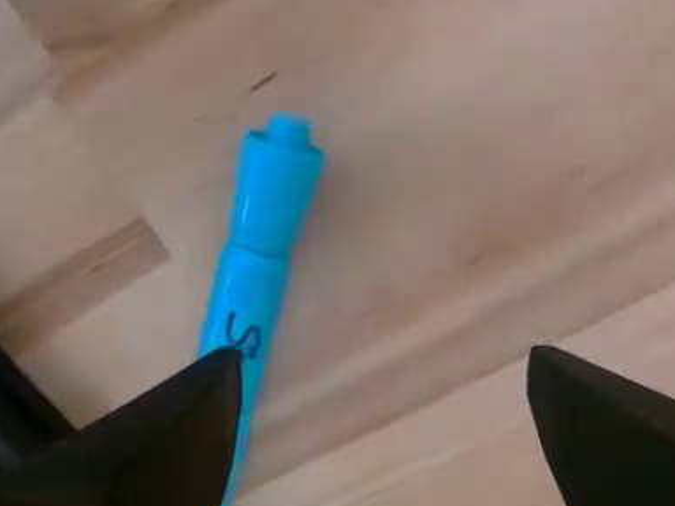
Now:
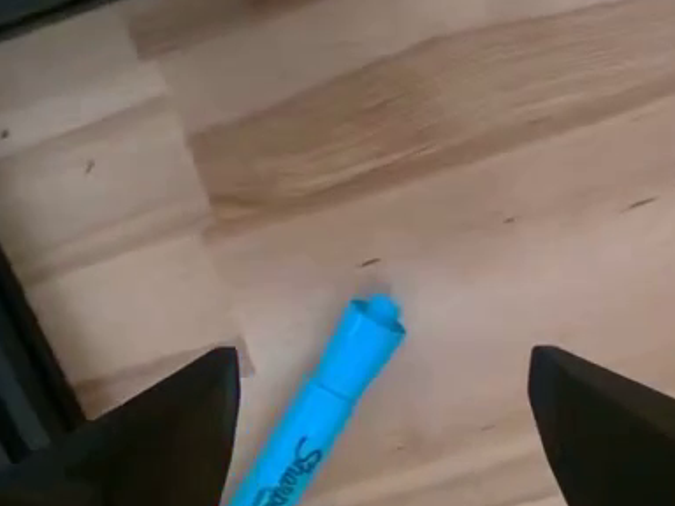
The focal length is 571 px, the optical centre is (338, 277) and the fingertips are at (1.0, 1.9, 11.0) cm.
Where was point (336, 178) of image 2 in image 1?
out of view
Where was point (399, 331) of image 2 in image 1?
[316, 153]
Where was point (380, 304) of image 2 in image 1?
[282, 127]
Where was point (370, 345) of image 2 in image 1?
[284, 181]
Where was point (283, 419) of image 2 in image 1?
[212, 299]
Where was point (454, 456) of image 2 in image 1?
[439, 309]
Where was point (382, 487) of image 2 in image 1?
[363, 363]
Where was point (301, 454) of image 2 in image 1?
[234, 334]
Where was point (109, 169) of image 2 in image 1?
out of view
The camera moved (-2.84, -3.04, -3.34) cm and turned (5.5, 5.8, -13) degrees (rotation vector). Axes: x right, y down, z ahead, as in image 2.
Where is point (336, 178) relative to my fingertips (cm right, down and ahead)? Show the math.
Match in image 1: out of view, so can't triangulate
Depth ~ 15.2 cm
Right of the camera = (x - centre x) * depth / focal length = (336 - 338) * 15.2 / 571 = -0.1 cm
Down from the camera = (y - centre y) * depth / focal length = (178 - 277) * 15.2 / 571 = -2.6 cm
From the fingertips = (right, down, depth) - fingertips = (-0.1, -2.6, 15.2) - (1.0, 1.9, 11.0) = (-1.1, -4.5, 4.2) cm
Between the fingers? no
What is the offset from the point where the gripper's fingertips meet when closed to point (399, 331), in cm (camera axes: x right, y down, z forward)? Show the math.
Match in image 1: (316, 153)
Lens distortion: small
With the camera's turn undone = (316, 153) rotated by (-5.5, -5.8, 13) degrees = (281, 200)
Disparity in y = 200 - 331 = -131 px
Pixels from centre = 200 - 277 = -77 px
Depth = (focal length * move down - pixels from centre * move ahead) / disparity = (571 * (-3.04) - (-77) * (-3.34)) / (-131) = (-1735.84 - 257.18) / (-131) = -1993.02 / (-131) = 15.2 cm
Right of the camera = (x - centre x) * depth / focal length = (399 - 338) * 15.2 / 571 = 1.6 cm
Down from the camera = (y - centre y) * depth / focal length = (331 - 277) * 15.2 / 571 = 1.4 cm
From the fingertips = (right, down, depth) - fingertips = (1.6, 1.4, 15.2) - (1.0, 1.9, 11.0) = (0.6, -0.5, 4.2) cm
Between the fingers? no
